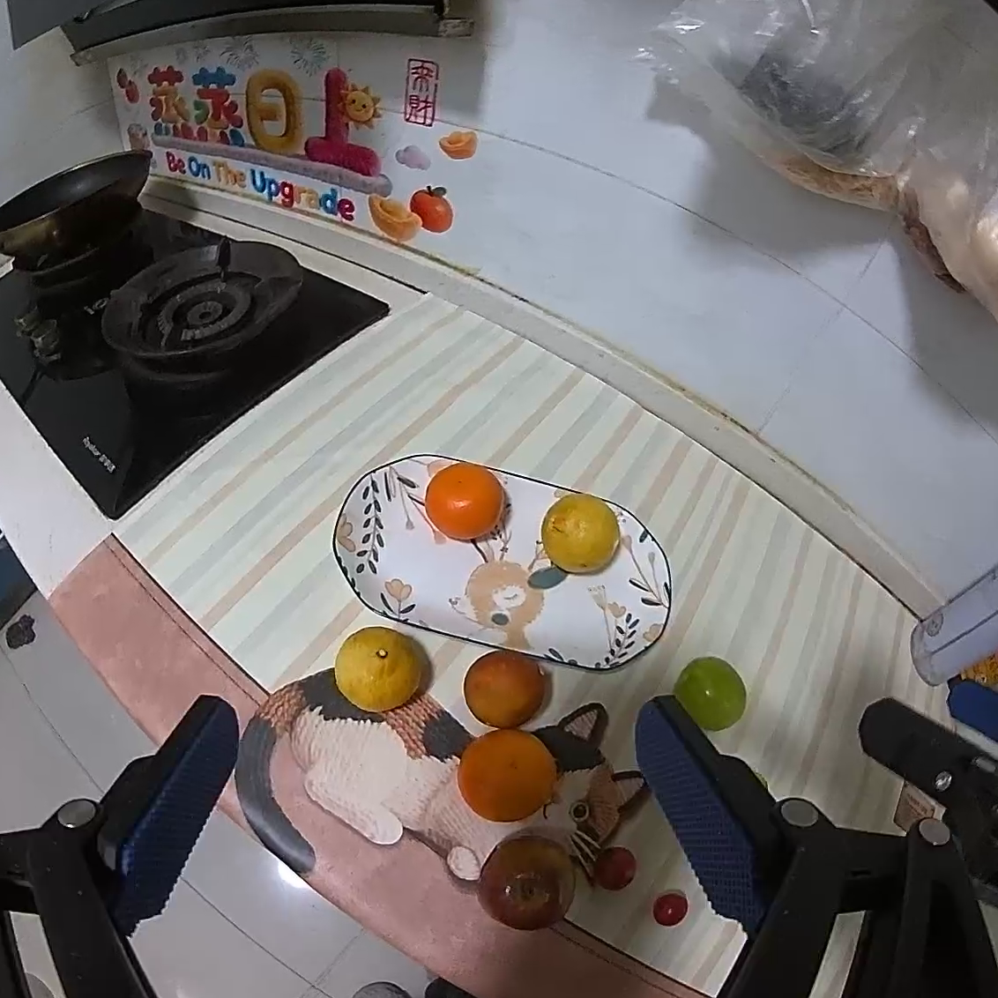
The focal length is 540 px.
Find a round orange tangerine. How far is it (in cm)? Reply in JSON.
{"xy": [465, 501], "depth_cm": 41.5}
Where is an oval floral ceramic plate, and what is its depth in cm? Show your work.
Location: (642, 602)
Endpoints: (338, 517), (670, 602)
Size in the image = sqrt((670 - 338)**2 + (602 - 517)**2) = 343 px
Actual size ~ 28.2 cm
Depth = focal length * actual size / size in the image = 540 * 28.2 / 343 = 44.4 cm
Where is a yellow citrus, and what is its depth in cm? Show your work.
Location: (580, 533)
Endpoints: (541, 524), (619, 544)
Size in the image = sqrt((619 - 541)**2 + (544 - 524)**2) = 81 px
Actual size ~ 6.5 cm
Depth = focal length * actual size / size in the image = 540 * 6.5 / 81 = 43.3 cm
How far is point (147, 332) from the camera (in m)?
0.542
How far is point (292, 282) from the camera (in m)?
0.546
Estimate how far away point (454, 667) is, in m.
0.403
